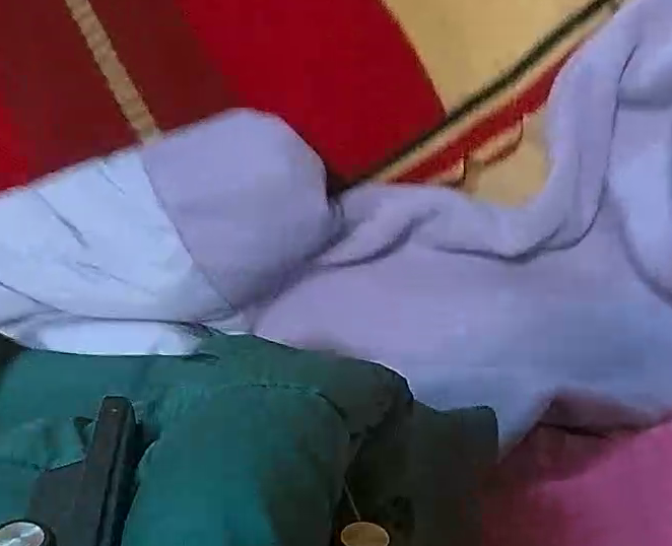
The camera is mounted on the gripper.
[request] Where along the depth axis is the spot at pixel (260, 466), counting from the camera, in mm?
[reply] about 90 millimetres
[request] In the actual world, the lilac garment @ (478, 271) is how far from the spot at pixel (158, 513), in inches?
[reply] about 8.6 inches
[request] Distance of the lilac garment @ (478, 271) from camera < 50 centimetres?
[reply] yes
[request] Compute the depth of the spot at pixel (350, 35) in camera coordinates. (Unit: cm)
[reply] about 27.9 centimetres
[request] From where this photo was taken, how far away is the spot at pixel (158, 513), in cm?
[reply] about 8.2 centimetres
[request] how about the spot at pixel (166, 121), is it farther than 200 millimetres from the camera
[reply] yes
